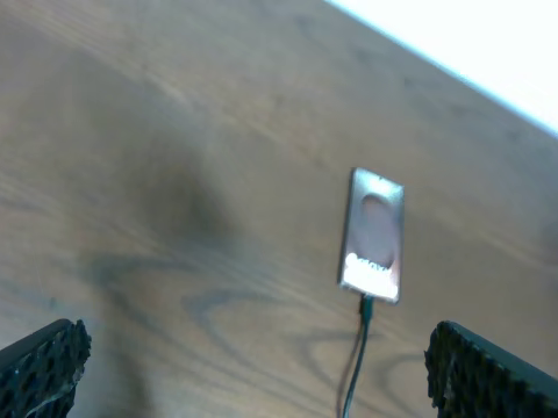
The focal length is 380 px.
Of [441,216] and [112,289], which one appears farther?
[441,216]

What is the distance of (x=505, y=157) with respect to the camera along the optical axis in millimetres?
675

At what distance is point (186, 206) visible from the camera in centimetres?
37.9

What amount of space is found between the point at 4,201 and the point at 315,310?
308 millimetres

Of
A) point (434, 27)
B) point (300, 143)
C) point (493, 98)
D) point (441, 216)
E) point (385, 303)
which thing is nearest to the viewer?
point (385, 303)

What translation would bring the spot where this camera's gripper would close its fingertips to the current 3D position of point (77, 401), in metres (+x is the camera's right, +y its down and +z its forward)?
(-0.149, 0.114, 0.184)

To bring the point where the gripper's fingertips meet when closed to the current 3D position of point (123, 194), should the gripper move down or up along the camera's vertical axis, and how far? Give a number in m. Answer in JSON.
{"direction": "up", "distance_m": 0.048}

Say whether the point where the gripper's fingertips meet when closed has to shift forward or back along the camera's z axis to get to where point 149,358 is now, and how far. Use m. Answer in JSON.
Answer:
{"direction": "forward", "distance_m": 0.217}

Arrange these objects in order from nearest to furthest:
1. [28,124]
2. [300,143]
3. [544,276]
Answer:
[28,124], [300,143], [544,276]

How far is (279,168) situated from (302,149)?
4.8 cm

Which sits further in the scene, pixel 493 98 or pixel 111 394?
pixel 493 98

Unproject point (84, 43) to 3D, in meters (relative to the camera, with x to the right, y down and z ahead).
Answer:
(-0.214, -0.182, 0.401)

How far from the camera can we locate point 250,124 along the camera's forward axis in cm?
45.6

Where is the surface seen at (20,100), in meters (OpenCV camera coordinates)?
(-0.249, -0.105, 0.347)

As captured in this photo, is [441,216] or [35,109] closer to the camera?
[35,109]

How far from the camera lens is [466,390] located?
0.286 feet

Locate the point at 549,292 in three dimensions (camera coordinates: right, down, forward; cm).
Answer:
(39.8, 12.3, 57.4)

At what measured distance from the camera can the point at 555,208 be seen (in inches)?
26.65

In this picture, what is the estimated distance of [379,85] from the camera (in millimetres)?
600

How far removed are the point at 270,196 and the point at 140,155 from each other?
14.6 centimetres

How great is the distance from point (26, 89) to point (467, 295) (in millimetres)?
560

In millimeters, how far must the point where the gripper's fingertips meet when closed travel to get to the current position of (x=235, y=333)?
271

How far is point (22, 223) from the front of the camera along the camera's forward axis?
0.308 metres

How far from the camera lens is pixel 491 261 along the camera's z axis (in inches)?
21.45

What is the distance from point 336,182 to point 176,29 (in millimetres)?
279

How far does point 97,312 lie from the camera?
1.009 feet

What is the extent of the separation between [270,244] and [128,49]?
276 millimetres
